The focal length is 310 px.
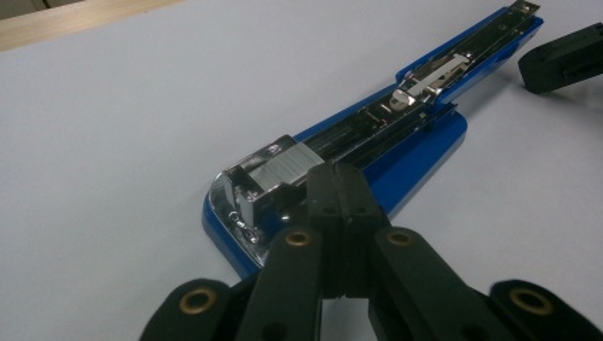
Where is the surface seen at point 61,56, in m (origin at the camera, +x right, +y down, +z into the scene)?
(-0.150, -0.072, 0.191)

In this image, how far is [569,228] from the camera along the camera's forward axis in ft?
0.44

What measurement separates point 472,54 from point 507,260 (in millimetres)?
100

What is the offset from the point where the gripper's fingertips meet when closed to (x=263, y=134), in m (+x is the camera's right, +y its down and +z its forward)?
(-0.029, -0.026, 0.045)

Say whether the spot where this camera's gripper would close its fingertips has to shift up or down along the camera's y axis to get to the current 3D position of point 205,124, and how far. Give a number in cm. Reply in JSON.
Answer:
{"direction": "up", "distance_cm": 3.2}

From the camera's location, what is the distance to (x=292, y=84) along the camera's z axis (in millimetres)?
186

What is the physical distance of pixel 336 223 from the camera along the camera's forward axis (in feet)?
0.24

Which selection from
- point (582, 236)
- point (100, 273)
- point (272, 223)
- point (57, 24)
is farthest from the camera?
point (57, 24)

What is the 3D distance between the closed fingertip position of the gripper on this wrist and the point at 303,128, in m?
0.06

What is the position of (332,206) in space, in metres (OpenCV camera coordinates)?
(0.007, 0.009, 0.077)

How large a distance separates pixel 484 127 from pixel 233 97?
14.1 cm

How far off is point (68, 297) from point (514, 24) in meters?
0.24

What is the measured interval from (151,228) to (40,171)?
2.46 inches

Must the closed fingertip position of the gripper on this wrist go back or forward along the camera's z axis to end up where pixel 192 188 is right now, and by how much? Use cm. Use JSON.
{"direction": "forward", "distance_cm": 2.2}

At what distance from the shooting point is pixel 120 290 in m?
0.11

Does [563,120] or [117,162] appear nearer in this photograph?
[117,162]

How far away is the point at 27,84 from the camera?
6.78 inches

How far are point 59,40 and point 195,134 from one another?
0.13m

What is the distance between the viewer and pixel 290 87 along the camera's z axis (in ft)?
0.60

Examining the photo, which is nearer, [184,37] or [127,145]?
[127,145]

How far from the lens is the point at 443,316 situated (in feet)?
0.16

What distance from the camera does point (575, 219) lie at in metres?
0.14

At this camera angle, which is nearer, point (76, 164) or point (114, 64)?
point (76, 164)

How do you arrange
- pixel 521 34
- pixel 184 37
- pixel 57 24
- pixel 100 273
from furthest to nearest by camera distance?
pixel 57 24
pixel 184 37
pixel 521 34
pixel 100 273

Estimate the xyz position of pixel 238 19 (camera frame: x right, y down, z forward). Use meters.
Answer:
(-0.048, -0.114, 0.232)

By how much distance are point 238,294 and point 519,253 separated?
0.389ft

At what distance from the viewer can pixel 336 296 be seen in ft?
0.25
